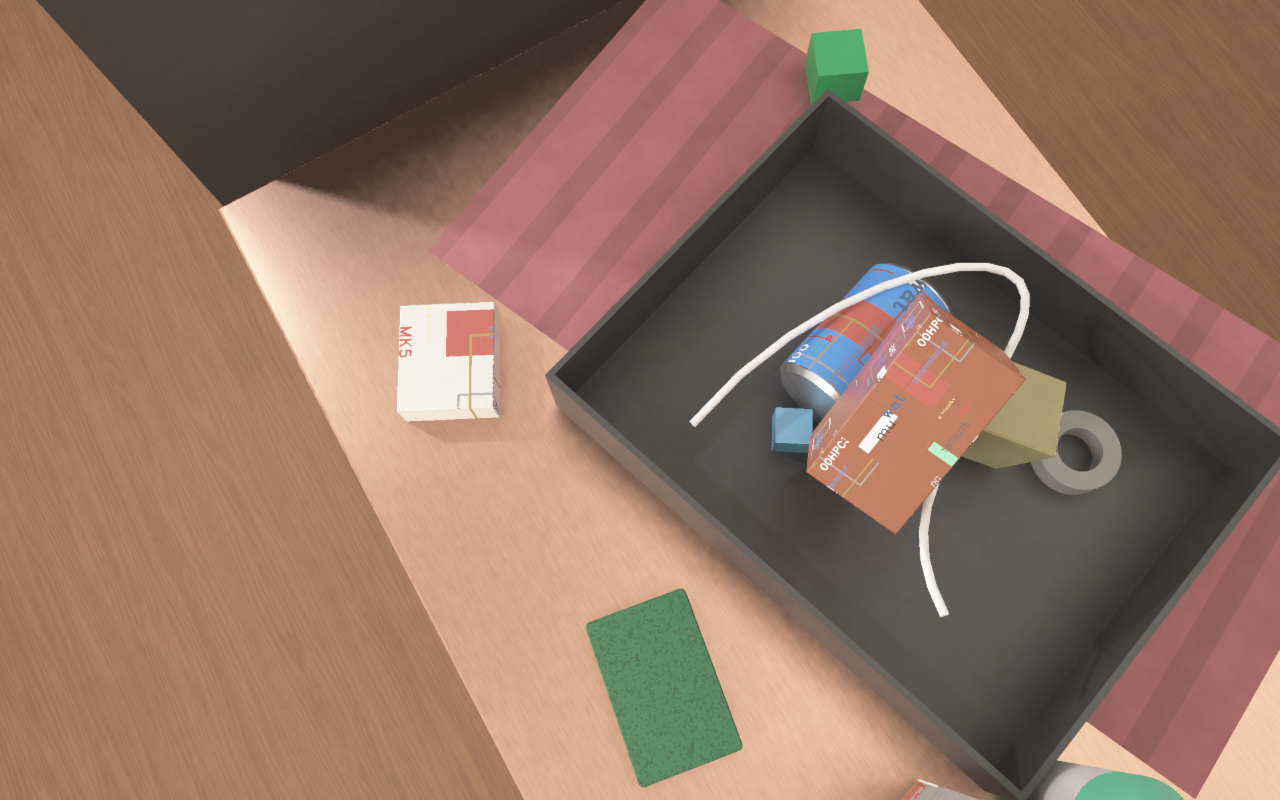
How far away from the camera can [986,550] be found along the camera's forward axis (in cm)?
71.1

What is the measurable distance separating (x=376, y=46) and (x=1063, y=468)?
0.64 metres

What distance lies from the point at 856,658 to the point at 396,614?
86.5 centimetres

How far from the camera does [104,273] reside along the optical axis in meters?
1.50

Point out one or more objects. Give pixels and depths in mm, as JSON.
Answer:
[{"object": "block", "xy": [837, 64], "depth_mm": 782}]

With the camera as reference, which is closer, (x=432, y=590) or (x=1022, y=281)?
(x=1022, y=281)

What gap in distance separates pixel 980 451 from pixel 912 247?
17.6 cm

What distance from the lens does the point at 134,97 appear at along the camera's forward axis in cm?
74.8

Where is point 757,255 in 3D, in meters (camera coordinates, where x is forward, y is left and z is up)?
(0.778, -0.092, 0.113)

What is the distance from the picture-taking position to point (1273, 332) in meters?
1.44

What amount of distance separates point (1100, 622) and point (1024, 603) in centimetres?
5.3

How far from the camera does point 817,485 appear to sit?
726mm

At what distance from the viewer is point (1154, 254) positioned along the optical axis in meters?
1.48

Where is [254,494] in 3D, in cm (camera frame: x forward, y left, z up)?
(140.3, 54.2, -13.3)

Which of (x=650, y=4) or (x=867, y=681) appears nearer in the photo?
(x=867, y=681)

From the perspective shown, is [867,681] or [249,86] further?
[249,86]

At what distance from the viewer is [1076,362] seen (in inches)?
29.46

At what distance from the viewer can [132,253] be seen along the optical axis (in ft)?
4.96
